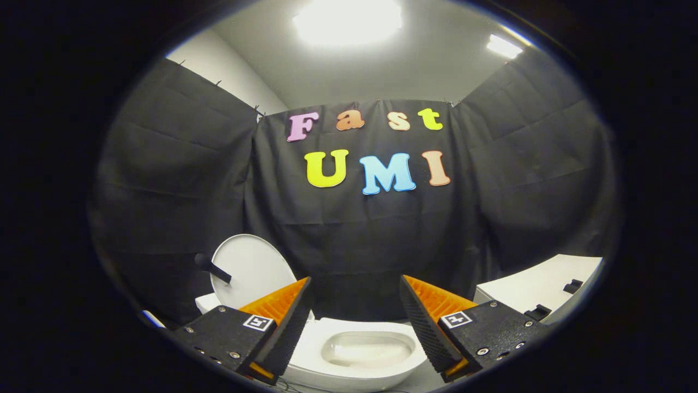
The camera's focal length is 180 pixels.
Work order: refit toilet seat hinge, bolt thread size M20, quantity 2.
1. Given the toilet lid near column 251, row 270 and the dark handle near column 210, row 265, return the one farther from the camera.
toilet lid
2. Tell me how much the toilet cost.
I can't tell what the toilet cost from a photo.
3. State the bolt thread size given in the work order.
M20
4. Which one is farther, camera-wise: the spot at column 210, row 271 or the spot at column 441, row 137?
spot at column 441, row 137
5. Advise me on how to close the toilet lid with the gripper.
Push the raised lid gently forward from behind and guide it down slowly so that it doesn't slam.
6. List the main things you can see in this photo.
There is a white toilet with its lid raised, black curtains, colorful letters, ceiling lights, a white surface at the right and two gripper fingers.
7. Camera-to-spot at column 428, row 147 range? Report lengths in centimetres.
117
